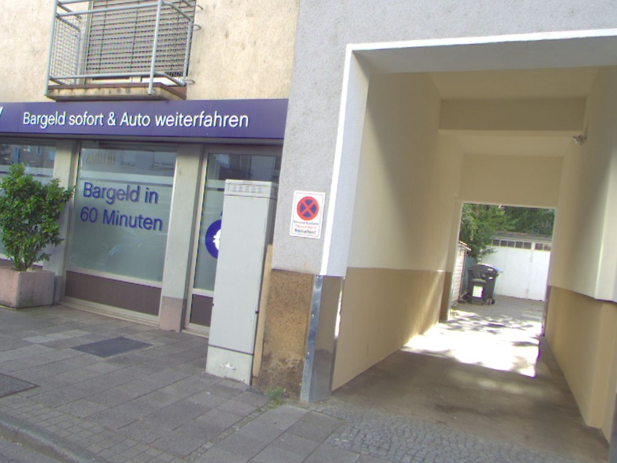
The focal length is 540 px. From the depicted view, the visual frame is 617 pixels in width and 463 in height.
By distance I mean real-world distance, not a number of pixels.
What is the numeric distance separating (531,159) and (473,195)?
1515 mm

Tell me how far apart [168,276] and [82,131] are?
226cm

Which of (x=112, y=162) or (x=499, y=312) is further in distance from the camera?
(x=499, y=312)

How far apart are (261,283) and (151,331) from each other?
8.28ft

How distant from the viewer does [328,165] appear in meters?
4.94

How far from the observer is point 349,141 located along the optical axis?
16.5 ft

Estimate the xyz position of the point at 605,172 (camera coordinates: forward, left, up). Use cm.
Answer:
(629, -311, 60)

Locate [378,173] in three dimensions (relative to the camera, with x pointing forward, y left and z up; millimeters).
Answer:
(6310, -764, 625)

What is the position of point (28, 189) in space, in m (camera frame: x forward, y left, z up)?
(7.04, 3.84, 0.56)

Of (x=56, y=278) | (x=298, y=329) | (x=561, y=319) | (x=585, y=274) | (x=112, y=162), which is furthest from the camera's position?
(x=561, y=319)

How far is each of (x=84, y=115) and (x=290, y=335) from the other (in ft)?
14.5

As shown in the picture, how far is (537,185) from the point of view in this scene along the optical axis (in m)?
14.1

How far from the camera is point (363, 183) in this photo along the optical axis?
18.9ft

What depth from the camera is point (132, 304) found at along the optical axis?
7342 mm

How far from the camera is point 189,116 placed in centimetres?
660

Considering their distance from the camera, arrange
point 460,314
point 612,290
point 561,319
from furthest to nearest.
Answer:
point 460,314
point 561,319
point 612,290

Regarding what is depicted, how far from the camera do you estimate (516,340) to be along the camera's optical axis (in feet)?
40.2

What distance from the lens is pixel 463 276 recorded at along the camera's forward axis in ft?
68.3

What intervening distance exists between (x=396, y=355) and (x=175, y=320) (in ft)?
10.6

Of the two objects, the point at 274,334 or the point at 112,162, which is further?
the point at 112,162

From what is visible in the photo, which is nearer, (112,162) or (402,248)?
(402,248)

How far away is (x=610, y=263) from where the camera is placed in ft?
18.6

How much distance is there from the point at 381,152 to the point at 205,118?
211cm
